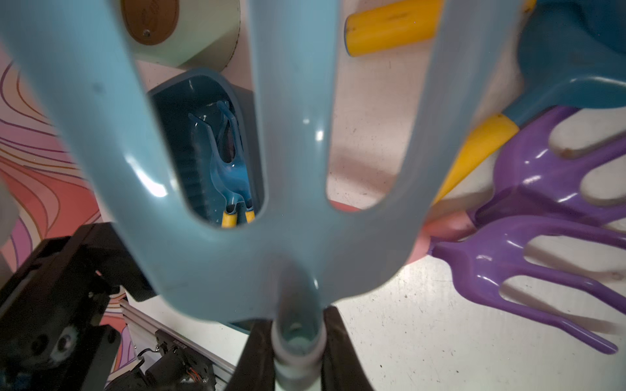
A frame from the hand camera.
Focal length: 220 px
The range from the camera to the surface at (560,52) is twelve centimetres.
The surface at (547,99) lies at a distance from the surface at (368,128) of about ten centimetres.
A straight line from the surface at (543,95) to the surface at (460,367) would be twenty-one centimetres long.
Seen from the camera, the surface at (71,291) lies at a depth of thirteen centimetres.
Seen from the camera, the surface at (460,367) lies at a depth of twenty centimetres.
